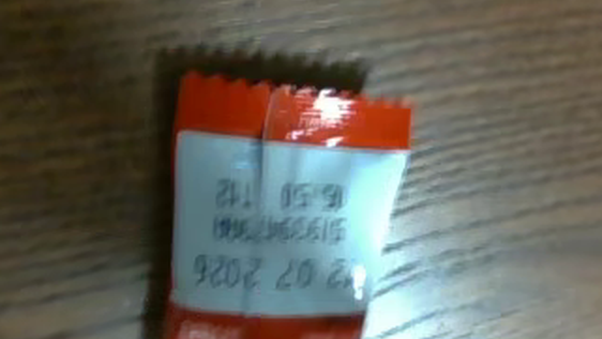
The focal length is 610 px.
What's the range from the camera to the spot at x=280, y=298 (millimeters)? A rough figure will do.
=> Approx. 87 millimetres
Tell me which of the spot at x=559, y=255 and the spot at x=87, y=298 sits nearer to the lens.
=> The spot at x=87, y=298
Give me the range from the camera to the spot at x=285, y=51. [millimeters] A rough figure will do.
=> Approx. 87 millimetres
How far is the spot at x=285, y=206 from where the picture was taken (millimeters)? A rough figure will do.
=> Approx. 83 millimetres
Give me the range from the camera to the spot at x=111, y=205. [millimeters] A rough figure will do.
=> Approx. 83 millimetres
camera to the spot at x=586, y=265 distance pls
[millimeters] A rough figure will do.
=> Approx. 130 millimetres
